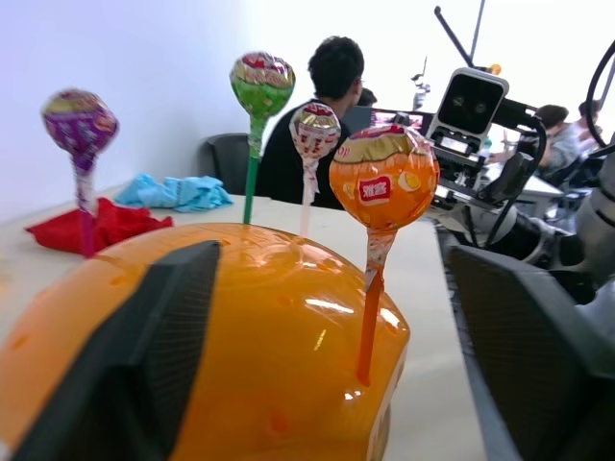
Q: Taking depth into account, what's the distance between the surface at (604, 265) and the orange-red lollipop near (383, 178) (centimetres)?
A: approximately 36.4 centimetres
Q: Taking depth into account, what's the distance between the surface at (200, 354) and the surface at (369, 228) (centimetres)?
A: approximately 6.9 centimetres
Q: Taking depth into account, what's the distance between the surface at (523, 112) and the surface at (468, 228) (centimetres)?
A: approximately 10.3 centimetres
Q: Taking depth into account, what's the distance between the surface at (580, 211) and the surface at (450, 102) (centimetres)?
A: approximately 18.5 centimetres
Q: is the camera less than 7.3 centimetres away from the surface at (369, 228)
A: no
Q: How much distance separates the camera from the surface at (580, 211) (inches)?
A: approximately 14.9 inches
